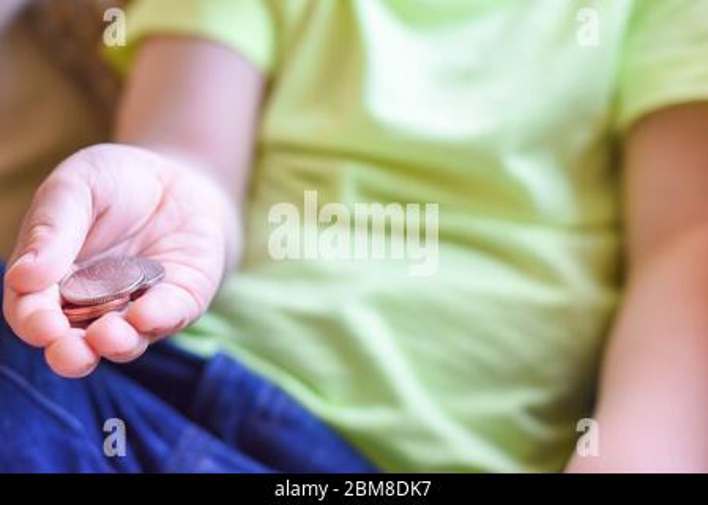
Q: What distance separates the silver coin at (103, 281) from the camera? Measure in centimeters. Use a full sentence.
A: The estimated depth of the silver coin at (103, 281) from the camera is 42 centimeters.
